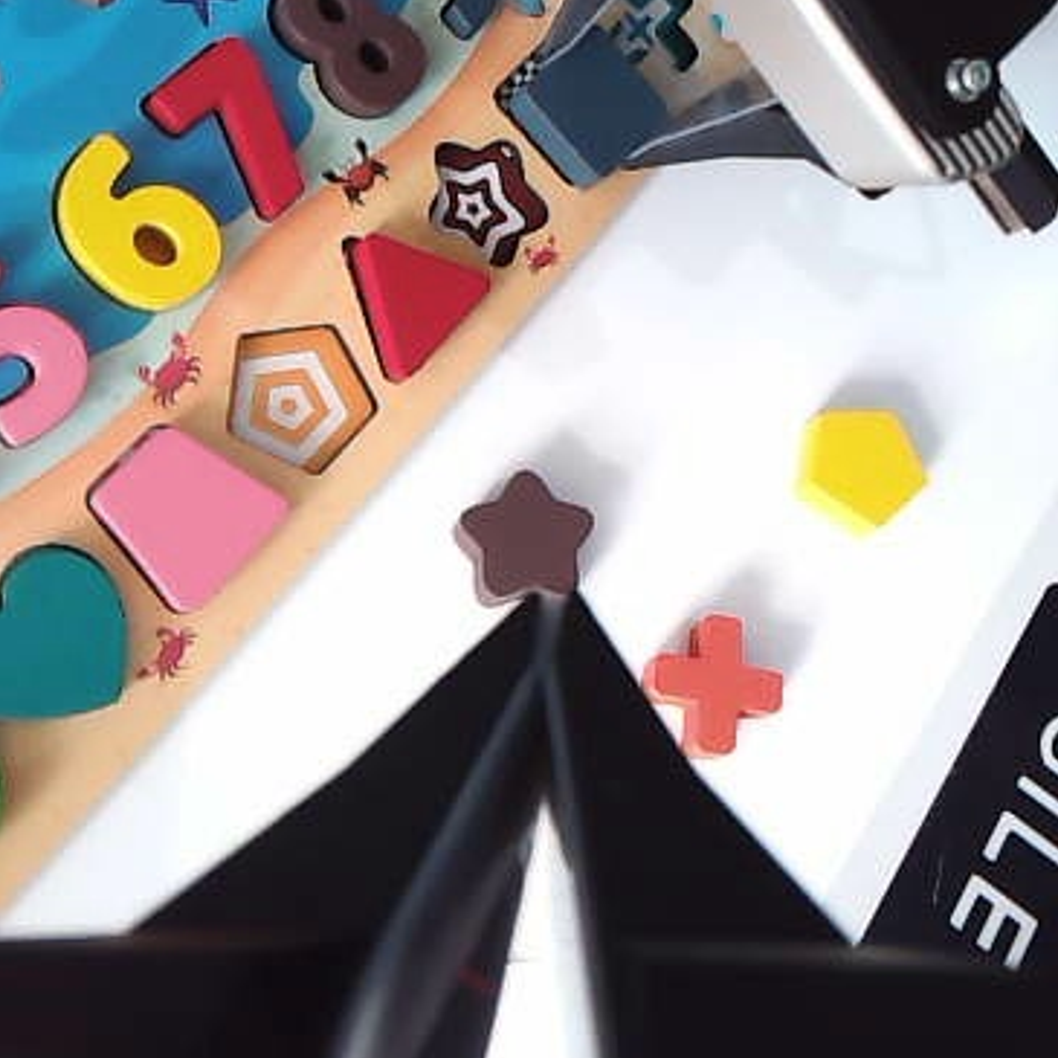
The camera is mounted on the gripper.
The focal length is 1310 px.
In the wrist camera image, does the pink rounded rectangle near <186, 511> need to be moved right or left to be at the brown star block near <523, 540>? right
Would the robot find the pink rounded rectangle too wide for its fingers, which open to 0.8 in? yes
